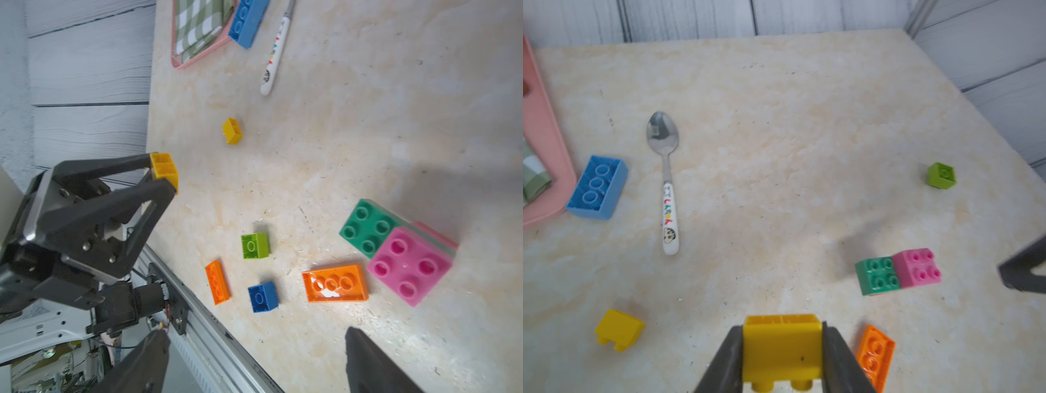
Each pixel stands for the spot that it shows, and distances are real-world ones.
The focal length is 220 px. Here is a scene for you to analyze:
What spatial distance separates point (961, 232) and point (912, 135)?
186 mm

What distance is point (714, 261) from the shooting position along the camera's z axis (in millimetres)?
261

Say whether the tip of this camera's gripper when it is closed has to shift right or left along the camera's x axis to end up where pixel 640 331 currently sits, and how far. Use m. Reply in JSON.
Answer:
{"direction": "left", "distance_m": 0.141}

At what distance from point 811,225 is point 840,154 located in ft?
0.45

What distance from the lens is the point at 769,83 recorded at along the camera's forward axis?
42.5 centimetres

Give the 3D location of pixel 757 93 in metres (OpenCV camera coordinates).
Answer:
(-0.049, -0.174, 0.407)

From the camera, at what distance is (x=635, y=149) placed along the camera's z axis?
30.8 cm

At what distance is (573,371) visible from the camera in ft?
0.64

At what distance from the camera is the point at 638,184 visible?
0.937 feet

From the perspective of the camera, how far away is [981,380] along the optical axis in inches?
10.40

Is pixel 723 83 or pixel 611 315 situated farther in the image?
pixel 723 83

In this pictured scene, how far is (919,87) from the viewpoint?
0.52m

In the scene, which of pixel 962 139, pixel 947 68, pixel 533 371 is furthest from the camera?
pixel 947 68

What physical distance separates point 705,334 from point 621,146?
26.2 cm

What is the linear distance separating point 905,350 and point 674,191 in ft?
1.13

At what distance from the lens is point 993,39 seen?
53.4 centimetres

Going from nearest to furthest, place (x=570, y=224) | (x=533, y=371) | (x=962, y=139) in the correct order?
(x=533, y=371) < (x=570, y=224) < (x=962, y=139)

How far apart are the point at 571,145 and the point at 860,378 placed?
0.40m

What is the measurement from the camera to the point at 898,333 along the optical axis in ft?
0.88

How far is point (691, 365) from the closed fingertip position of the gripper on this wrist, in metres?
0.19

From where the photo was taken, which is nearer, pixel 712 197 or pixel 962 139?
pixel 712 197

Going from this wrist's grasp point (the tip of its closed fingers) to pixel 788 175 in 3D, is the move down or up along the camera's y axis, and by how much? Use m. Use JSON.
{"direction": "up", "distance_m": 0.083}

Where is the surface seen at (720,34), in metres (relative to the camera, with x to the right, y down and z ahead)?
(-0.139, -0.322, 0.485)

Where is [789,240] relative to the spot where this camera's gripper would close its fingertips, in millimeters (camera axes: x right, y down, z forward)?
(10, 0, 200)

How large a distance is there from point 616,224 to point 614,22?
367 millimetres

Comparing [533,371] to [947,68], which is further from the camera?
[947,68]

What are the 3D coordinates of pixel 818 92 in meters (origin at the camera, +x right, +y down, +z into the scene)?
(0.067, -0.188, 0.442)
